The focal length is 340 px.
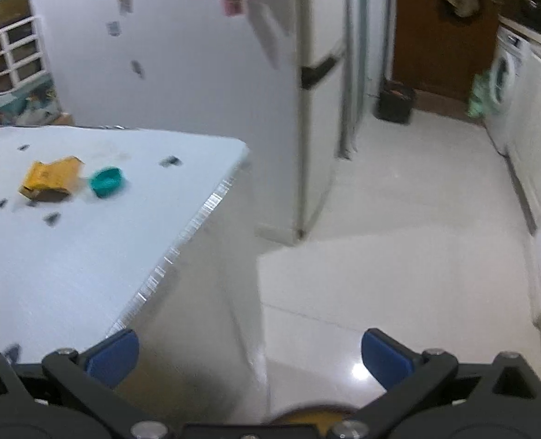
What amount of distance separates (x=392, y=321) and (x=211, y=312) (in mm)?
869

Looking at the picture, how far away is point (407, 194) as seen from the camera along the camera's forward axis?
1.65 m

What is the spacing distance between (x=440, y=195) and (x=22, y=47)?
6.987ft

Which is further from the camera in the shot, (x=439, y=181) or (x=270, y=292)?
(x=439, y=181)

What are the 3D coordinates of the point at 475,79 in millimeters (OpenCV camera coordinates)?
(1684, -1180, 2296)

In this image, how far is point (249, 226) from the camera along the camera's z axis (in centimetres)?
54.6

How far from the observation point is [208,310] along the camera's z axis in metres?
0.45

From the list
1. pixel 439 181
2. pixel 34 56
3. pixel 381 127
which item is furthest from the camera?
pixel 381 127

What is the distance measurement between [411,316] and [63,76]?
1.76 m

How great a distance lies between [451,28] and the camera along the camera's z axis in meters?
2.22

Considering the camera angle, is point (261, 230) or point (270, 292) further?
point (261, 230)

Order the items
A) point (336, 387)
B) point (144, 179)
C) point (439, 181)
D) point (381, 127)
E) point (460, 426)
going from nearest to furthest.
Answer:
1. point (460, 426)
2. point (144, 179)
3. point (336, 387)
4. point (439, 181)
5. point (381, 127)

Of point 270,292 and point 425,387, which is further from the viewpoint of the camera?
point 270,292

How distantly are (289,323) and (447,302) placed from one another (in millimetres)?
615

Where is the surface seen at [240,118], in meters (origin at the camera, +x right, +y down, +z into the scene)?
(-0.098, -0.342, 1.131)

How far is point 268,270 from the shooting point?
132.2 centimetres

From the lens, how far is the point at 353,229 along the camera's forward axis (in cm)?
147.8

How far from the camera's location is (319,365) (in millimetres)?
1016

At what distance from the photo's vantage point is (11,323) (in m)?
0.28

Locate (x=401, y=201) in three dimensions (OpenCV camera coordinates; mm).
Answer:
(646, -97, 1615)

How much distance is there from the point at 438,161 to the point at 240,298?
1785 millimetres

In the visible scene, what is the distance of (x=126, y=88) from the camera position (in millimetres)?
1201

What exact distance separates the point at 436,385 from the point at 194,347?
40.5 cm
